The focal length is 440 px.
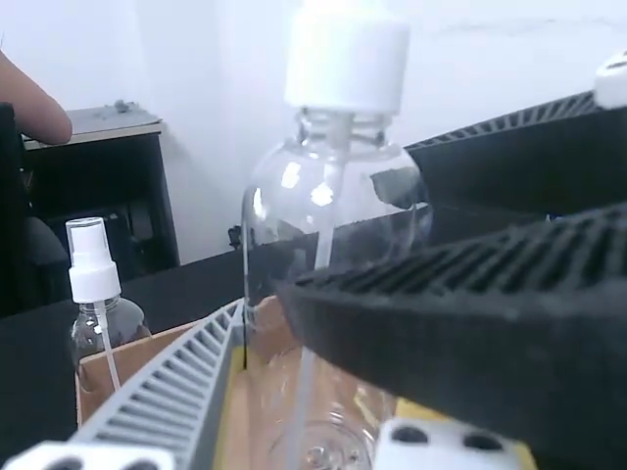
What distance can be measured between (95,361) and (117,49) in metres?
1.616

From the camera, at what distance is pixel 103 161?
1541mm

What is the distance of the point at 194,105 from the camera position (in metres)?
1.656

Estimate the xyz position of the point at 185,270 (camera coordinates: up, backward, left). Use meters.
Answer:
(-0.046, -0.493, 0.128)

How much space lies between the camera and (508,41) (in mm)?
713

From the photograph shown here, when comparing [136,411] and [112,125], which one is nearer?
[136,411]

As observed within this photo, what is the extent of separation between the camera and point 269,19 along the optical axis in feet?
4.200

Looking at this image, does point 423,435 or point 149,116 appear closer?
point 423,435

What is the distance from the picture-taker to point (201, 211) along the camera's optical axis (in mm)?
1793

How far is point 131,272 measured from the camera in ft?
5.044

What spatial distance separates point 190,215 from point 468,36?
1.290 metres

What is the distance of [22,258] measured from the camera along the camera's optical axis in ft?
2.220

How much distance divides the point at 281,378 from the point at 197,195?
1700 mm

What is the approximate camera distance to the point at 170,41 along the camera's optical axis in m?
1.580

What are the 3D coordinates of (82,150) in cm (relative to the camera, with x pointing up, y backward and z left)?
(26.7, -151.1, 73.9)

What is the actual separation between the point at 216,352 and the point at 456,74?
2.632ft

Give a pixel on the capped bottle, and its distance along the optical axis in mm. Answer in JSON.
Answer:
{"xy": [98, 313], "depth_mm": 236}

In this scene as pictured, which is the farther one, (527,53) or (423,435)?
(527,53)
